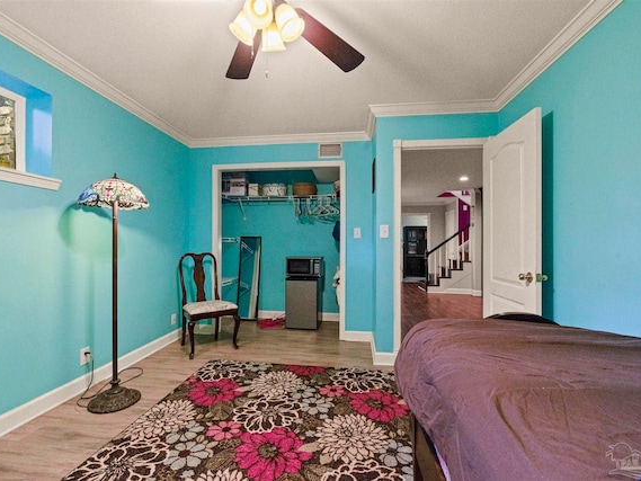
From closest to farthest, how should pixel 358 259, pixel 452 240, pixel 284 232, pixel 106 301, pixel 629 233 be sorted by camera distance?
pixel 629 233 < pixel 106 301 < pixel 358 259 < pixel 284 232 < pixel 452 240

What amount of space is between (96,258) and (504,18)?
316 centimetres

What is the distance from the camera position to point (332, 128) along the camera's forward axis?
10.4ft

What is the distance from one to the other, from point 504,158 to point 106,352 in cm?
352

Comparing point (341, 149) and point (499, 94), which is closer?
point (499, 94)

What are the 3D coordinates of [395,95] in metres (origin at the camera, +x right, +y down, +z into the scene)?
(0.63, -1.24, 2.48)

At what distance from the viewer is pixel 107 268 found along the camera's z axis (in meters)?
2.27

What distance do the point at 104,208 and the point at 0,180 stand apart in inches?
28.0

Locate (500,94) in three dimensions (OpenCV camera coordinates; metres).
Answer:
(1.51, -1.23, 2.49)

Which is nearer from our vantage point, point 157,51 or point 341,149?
point 157,51

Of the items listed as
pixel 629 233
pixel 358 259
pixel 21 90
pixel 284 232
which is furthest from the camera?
pixel 284 232

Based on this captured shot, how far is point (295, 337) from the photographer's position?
339 centimetres

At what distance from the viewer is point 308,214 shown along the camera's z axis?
165 inches

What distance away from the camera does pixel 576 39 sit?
1.72m

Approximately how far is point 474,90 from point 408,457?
2.66 meters

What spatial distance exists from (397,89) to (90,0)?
205 centimetres

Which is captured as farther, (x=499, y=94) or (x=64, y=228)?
(x=499, y=94)

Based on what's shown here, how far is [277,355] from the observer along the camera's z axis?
281 cm

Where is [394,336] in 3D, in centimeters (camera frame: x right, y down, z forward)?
(68, 89, 271)

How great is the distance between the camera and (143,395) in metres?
2.03

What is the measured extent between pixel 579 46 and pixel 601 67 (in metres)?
0.25

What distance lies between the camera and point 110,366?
7.58 ft

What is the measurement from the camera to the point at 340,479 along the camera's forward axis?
133 cm
